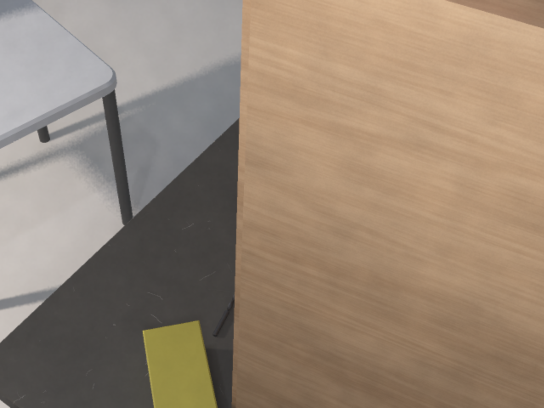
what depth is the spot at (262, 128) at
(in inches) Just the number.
16.3
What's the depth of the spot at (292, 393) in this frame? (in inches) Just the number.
24.7
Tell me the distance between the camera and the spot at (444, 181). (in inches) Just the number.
15.2
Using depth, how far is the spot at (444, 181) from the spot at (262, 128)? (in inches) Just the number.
4.2
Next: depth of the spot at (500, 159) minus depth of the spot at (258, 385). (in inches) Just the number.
-11.2
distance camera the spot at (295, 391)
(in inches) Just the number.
24.6
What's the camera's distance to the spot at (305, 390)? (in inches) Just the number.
24.2
